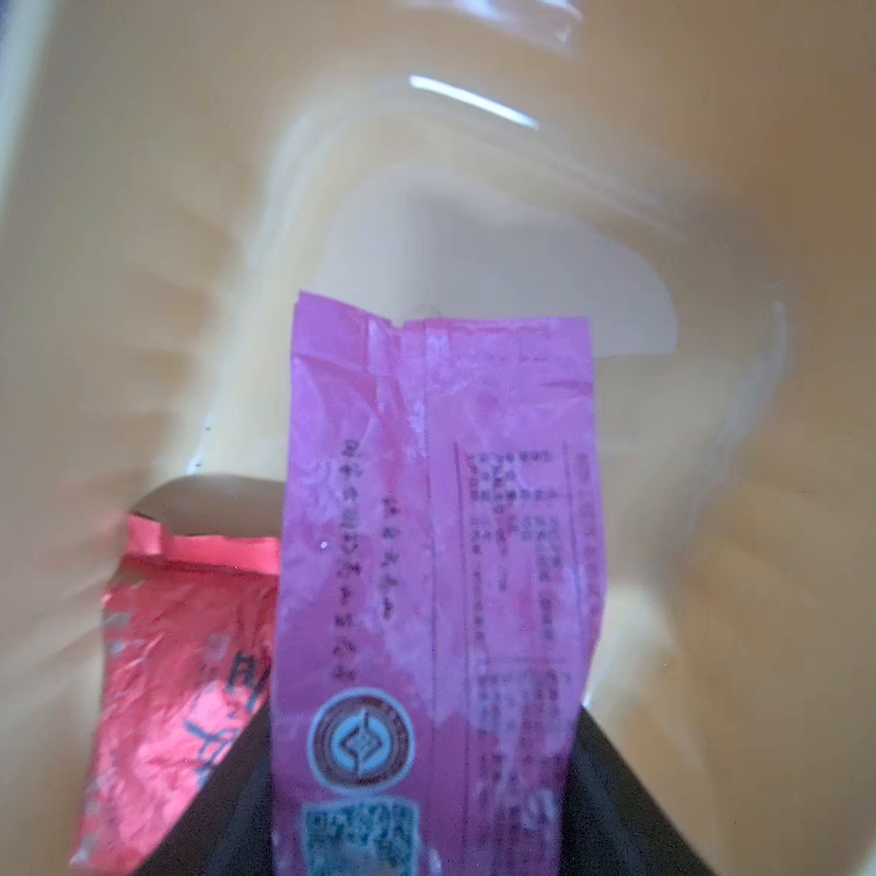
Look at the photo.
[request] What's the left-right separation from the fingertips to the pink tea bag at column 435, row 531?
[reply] right by 0.2 cm
